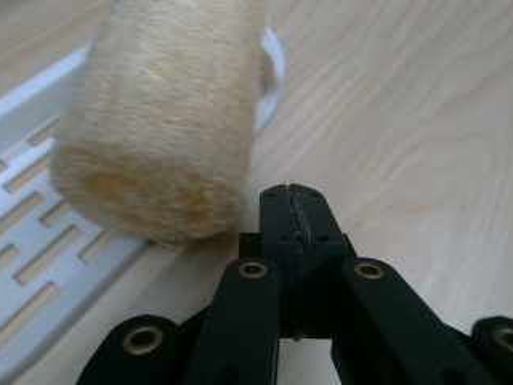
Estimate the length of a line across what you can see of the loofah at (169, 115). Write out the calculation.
Physical size ≈ 4.2 cm
Edge pixels: (74, 102), (252, 127)
Size in the image = sqrt((252 - 74)^2 + (127 - 102)^2) = 180 px
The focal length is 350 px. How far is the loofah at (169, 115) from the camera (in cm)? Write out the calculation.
Depth = focal length * physical size / size in the image = 350 * 4.2 / 180 = 8.2 cm
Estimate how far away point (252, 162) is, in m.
0.131
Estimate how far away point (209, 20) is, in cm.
9.2
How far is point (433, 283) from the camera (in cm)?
12.0
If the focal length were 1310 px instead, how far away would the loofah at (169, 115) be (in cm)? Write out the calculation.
Depth = focal length * physical size / size in the image = 1310 * 4.2 / 180 = 30.6 cm
